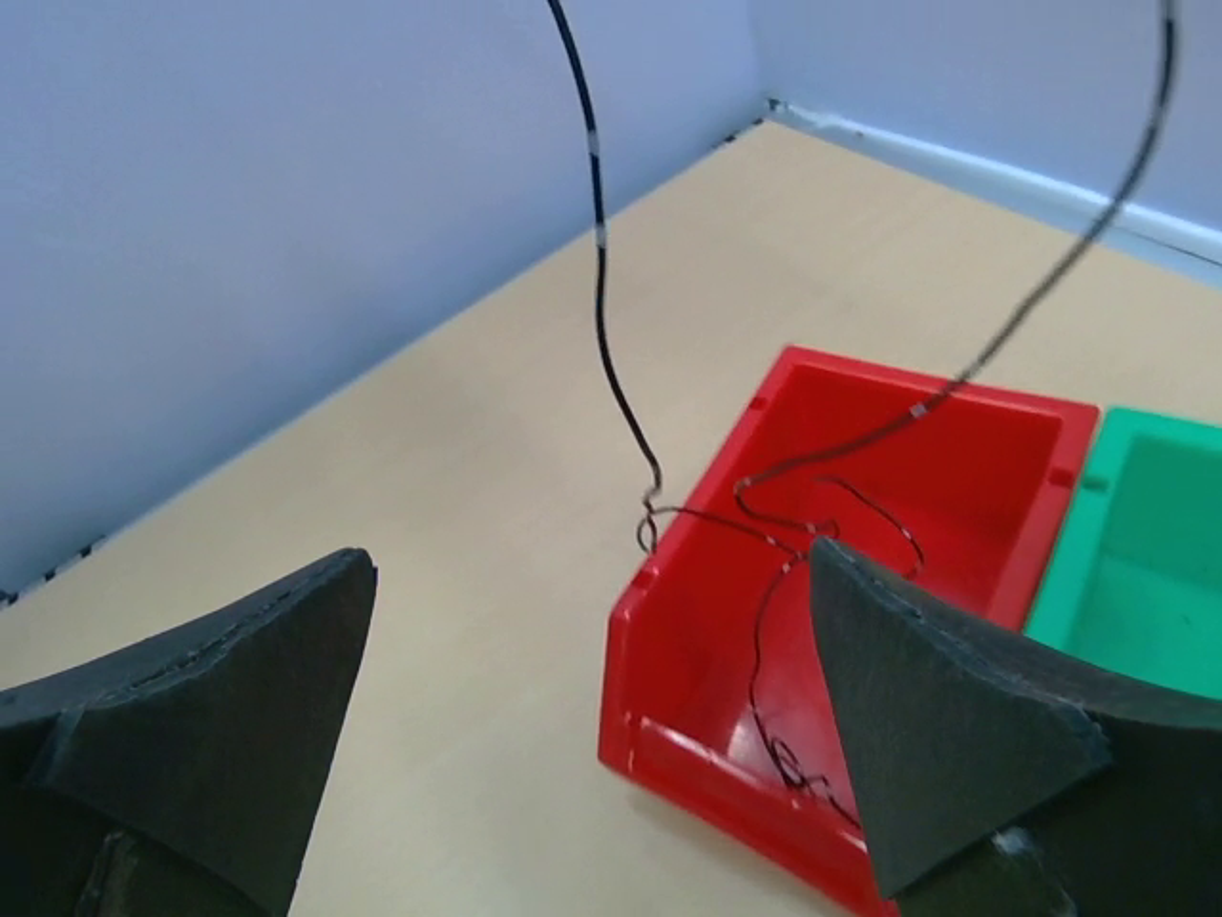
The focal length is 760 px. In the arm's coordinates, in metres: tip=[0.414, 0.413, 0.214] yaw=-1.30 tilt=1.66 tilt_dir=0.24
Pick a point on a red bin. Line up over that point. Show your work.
Red bin: at (688, 717)
Going straight down, the gripper lands at: (730, 829)
Offset right in the image ≈ -0.015 m
Offset up in the image ≈ 0.053 m
Image right, in the arm's axes = (cos(yaw), sin(yaw)) = (cos(-1.30), sin(-1.30)) = (0.267, -0.964)
Image up, in the arm's axes = (-sin(yaw), cos(yaw)) = (0.964, 0.267)
Move = offset right × image right + offset up × image up = -0.015 × (0.267, -0.964) + 0.053 × (0.964, 0.267) = (0.047, 0.029) m
Goal = tip + move = (0.414, 0.413) + (0.047, 0.029) = (0.461, 0.442) m
Distance to move = √(0.047² + 0.029²) = 0.055 m
Already lined up (within 0.02 m)? 0.055 ≥ 0.02, so no
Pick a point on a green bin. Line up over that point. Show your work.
Green bin: at (1146, 516)
Going straight down, the gripper lands at: (730, 829)
Offset right in the image ≈ 0.164 m
Offset up in the image ≈ 0.084 m
Image right, in the arm's axes = (cos(yaw), sin(yaw)) = (cos(-1.30), sin(-1.30)) = (0.267, -0.964)
Image up, in the arm's axes = (-sin(yaw), cos(yaw)) = (0.964, 0.267)
Move = offset right × image right + offset up × image up = 0.164 × (0.267, -0.964) + 0.084 × (0.964, 0.267) = (0.125, -0.136) m
Goal = tip + move = (0.414, 0.413) + (0.125, -0.136) = (0.539, 0.277) m
Distance to move = √(0.125² + (-0.136)²) = 0.185 m
Already lined up (within 0.02 m)? 0.185 ≥ 0.02, so no
